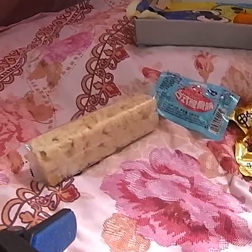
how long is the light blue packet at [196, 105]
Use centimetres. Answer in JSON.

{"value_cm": 8.8}

